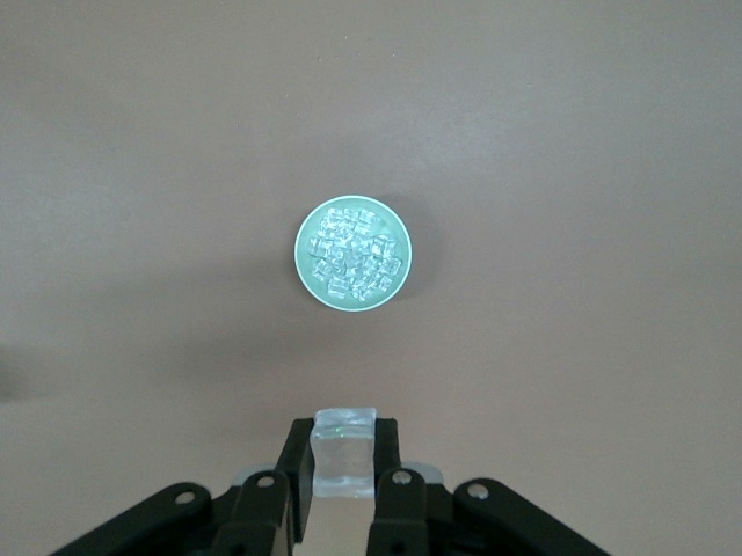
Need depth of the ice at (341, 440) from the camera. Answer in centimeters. 14.5
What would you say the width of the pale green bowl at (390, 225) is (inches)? 5.3
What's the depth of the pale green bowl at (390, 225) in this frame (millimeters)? 537
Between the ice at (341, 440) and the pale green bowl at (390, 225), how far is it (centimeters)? 41.0
